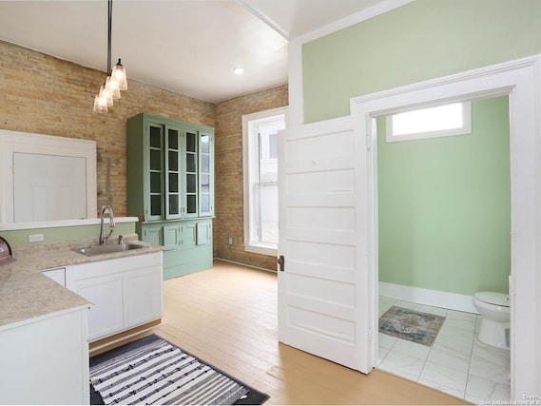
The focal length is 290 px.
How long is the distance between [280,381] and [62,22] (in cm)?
422

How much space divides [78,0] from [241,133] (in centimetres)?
332

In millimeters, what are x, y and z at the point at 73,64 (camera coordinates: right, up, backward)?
(-2834, 1997, -3999)

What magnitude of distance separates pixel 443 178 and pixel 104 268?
153 inches

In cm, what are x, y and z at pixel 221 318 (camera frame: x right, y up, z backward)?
(-57, -133, -328)

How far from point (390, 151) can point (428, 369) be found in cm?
264

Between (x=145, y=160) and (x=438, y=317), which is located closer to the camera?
(x=438, y=317)

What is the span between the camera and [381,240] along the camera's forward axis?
162 inches

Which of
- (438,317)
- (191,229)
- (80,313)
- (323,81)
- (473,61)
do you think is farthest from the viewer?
(191,229)

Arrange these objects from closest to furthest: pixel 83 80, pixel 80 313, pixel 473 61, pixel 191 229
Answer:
pixel 80 313, pixel 473 61, pixel 83 80, pixel 191 229

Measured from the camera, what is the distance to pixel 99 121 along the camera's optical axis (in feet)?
14.0

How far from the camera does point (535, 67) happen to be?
5.66 ft

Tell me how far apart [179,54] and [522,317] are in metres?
4.43

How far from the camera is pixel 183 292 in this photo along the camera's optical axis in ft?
13.6

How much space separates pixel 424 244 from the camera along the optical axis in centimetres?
378

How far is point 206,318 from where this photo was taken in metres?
3.28

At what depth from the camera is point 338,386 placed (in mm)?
2129

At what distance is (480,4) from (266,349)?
3.05 meters

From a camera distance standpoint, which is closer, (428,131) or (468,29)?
(468,29)

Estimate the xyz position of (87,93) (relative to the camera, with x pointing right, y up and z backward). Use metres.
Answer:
(-2.71, 1.62, -4.14)

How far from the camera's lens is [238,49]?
12.6 ft

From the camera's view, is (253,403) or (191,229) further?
(191,229)

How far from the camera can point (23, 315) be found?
127 cm
